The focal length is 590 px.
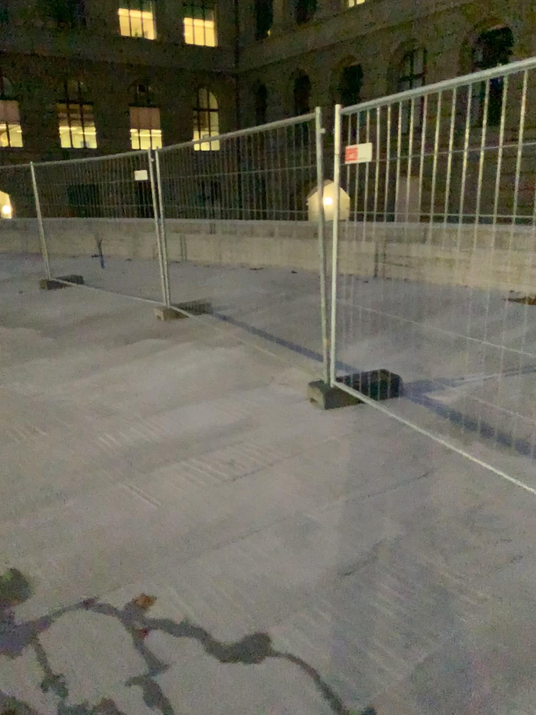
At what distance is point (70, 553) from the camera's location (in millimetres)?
2531

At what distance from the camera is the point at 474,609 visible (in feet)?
6.95

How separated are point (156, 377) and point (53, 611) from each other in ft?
8.99

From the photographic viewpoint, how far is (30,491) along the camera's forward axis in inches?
121

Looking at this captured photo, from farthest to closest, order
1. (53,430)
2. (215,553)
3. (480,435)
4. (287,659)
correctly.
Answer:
(53,430)
(480,435)
(215,553)
(287,659)

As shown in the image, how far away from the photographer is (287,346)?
477 cm

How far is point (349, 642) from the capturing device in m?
1.99

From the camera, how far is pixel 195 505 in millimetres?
2910

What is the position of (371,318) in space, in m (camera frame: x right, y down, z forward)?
(0.65, -0.19, 3.65)

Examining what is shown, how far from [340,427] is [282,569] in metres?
1.52

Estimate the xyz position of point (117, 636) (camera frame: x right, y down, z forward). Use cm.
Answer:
(-52, 100, 205)

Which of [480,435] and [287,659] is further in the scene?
[480,435]

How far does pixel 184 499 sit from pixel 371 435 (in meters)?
1.30

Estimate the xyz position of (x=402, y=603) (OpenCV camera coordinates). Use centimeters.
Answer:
(50, 93, 216)

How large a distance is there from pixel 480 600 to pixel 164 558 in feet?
4.12

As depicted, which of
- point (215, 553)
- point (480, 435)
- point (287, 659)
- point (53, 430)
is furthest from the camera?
point (53, 430)

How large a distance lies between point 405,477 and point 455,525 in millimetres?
492

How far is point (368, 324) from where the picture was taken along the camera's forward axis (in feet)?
12.1

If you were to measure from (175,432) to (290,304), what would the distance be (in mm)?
1434

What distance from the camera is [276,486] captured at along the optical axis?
309 centimetres

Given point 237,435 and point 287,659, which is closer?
point 287,659

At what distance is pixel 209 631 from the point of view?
206 cm

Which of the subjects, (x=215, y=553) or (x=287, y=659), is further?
(x=215, y=553)
